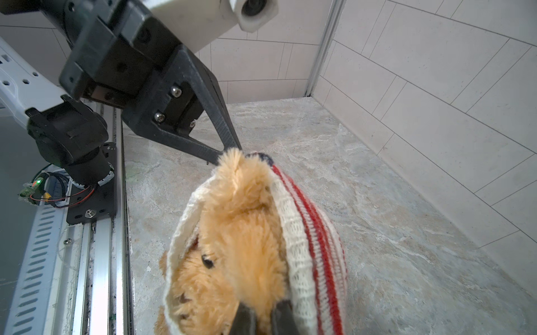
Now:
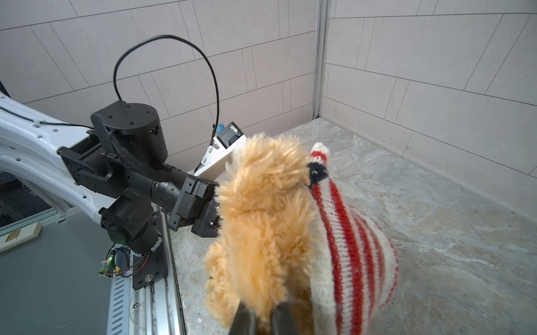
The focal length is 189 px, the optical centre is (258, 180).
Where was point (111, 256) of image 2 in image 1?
[39, 179]
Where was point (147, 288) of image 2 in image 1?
[86, 225]
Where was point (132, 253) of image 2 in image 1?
[72, 182]
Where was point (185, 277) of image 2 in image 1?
[138, 222]
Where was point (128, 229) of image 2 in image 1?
[67, 148]
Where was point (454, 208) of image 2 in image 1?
[410, 209]
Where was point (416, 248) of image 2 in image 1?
[375, 236]
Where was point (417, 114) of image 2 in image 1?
[403, 117]
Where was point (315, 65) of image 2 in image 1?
[321, 37]
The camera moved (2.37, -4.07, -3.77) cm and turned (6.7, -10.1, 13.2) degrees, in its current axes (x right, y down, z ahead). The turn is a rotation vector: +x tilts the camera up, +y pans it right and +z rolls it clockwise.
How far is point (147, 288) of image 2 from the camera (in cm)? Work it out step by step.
In image 1: (86, 225)
Lens distortion: small, but non-square pixels can throw off triangulation
Estimated depth ≈ 40.6 cm
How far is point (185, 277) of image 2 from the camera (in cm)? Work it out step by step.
In image 1: (138, 222)
Lens distortion: small, but non-square pixels can throw off triangulation
Estimated depth ≈ 41.4 cm
